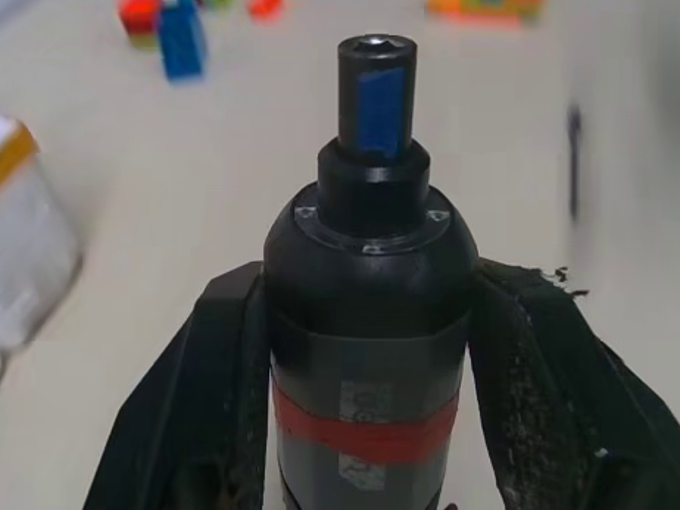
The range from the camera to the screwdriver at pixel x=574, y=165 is three hundred forty-six millimetres.
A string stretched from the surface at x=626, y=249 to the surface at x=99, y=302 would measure two hundred seventy-nine millimetres.
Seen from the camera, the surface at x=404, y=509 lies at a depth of one hundred five millimetres.
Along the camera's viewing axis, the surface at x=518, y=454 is seventy-eight millimetres out.
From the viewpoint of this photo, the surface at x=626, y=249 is three hundred millimetres away.
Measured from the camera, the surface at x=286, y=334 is eighty-eight millimetres away.
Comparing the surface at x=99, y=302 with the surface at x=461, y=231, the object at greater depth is the surface at x=99, y=302.
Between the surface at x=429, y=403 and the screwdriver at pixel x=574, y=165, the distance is two hundred ninety-two millimetres.
